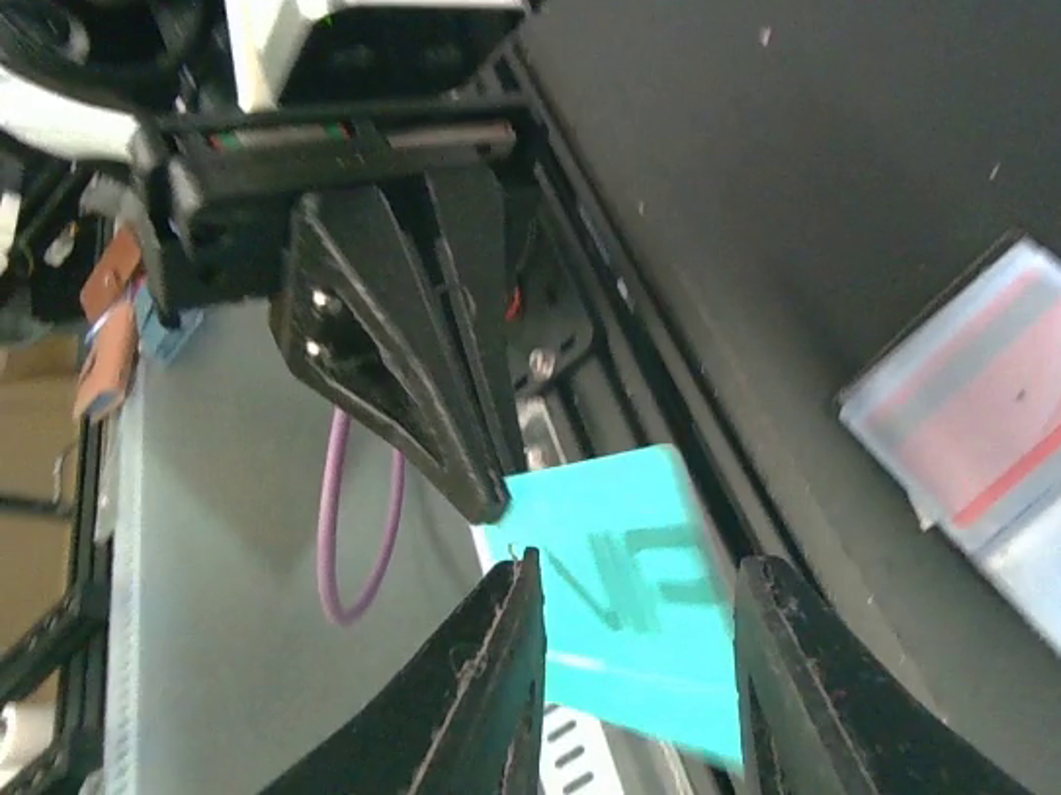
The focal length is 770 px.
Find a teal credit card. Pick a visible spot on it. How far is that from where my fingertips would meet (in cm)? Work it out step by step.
Where the fingertips would meet: at (639, 594), depth ~ 9.6 cm
Teal credit card: at (636, 608), depth ~ 13.5 cm
Ahead = object depth - fingertip depth = 13.5 - 9.6 = 3.9 cm
Right of the fingertips ~ 0.1 cm
Down from the fingertips ~ 1.6 cm
Straight-line distance = sqrt(ahead**2 + right**2 + down**2) = sqrt(3.9**2 + 0.1**2 + 1.6**2) = 4.2 cm
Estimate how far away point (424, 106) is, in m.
0.19
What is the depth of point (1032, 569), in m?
0.25
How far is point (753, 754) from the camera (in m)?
0.08
